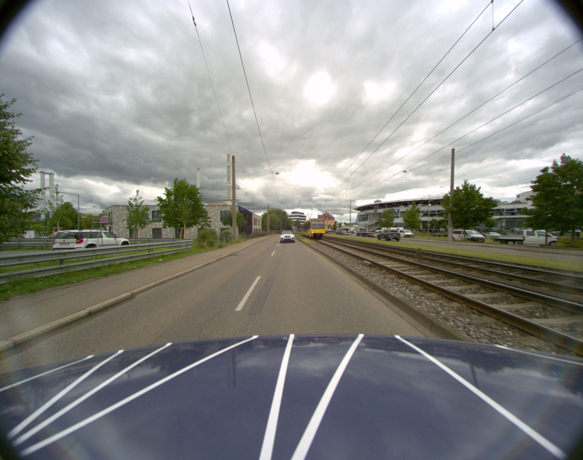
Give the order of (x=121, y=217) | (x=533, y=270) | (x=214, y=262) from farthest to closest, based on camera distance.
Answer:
(x=121, y=217) > (x=214, y=262) > (x=533, y=270)

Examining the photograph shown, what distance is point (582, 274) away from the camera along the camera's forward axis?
6.87 m

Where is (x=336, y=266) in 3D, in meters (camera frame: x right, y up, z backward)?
(1.90, -1.48, -8.86)

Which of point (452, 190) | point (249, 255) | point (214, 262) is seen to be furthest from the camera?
point (452, 190)

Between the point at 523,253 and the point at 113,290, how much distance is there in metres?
24.4

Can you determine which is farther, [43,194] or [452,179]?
[452,179]

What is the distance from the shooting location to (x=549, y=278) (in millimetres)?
6398

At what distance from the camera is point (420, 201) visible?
76.8 m

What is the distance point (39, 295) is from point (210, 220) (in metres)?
33.9

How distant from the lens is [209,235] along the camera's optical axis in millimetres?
23264

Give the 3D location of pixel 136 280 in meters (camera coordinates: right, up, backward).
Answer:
(-5.24, -1.63, -6.85)

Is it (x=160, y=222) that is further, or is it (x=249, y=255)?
(x=160, y=222)

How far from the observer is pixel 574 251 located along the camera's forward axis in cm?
1561

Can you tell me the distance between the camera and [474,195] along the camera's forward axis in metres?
26.2

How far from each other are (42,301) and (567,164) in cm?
3054

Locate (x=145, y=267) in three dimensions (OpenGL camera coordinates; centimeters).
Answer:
(-643, -154, -896)

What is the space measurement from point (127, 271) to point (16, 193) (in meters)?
3.76

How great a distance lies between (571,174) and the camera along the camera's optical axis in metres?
15.6

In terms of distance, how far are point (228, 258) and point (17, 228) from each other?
865 cm

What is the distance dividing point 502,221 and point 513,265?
8245 cm

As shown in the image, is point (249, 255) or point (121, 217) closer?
point (249, 255)

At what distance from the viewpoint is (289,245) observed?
2263cm

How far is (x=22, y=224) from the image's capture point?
5927mm
